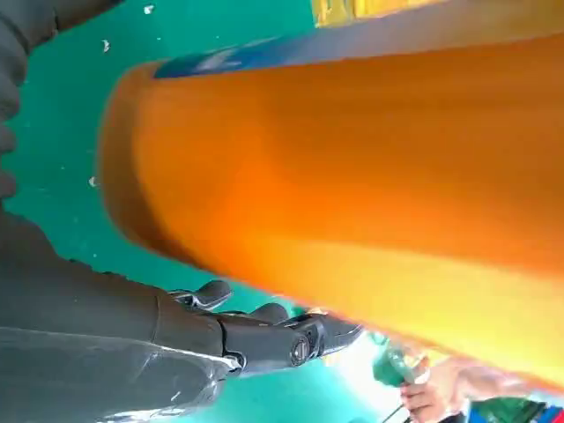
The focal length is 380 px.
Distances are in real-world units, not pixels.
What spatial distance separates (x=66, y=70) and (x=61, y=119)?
0.086ft

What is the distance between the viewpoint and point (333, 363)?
1.634ft

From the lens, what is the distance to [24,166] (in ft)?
0.669

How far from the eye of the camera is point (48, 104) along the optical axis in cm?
19.8

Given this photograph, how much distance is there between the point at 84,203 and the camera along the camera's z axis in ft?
0.756

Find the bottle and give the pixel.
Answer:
(397, 175)

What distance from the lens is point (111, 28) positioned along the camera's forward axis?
0.198 metres

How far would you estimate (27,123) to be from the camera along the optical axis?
0.196 meters

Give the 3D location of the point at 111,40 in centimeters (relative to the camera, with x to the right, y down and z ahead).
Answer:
(-9.1, -9.1, 20.1)

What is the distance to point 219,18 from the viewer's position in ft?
0.744

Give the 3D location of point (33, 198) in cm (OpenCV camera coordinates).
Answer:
(-14.1, -0.7, 21.4)

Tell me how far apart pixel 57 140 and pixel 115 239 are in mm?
74

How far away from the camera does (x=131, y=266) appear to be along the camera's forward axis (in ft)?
0.880

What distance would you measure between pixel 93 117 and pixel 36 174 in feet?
0.146
